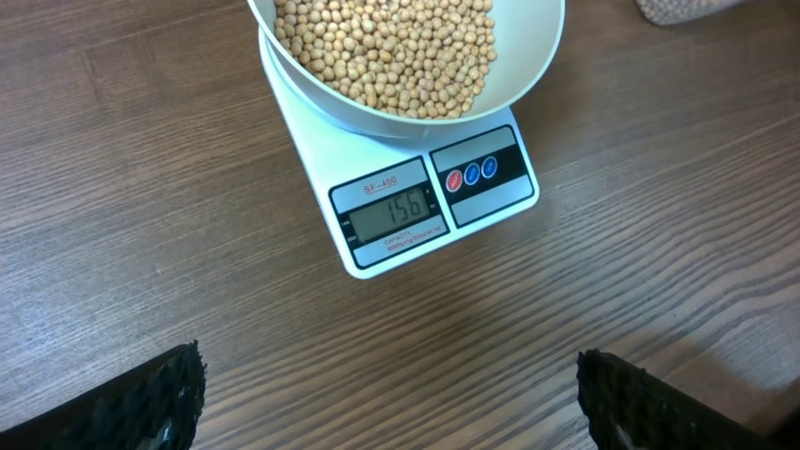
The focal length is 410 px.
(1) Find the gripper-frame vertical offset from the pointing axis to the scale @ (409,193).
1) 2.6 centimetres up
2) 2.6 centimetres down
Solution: 2
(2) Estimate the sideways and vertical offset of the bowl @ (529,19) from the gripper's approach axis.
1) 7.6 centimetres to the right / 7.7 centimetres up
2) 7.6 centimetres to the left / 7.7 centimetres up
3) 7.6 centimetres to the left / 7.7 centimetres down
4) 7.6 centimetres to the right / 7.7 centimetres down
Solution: 1
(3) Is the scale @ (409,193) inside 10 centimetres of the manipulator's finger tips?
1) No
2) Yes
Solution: 1
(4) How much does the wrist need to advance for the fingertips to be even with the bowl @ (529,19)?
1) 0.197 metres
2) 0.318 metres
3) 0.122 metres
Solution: 1
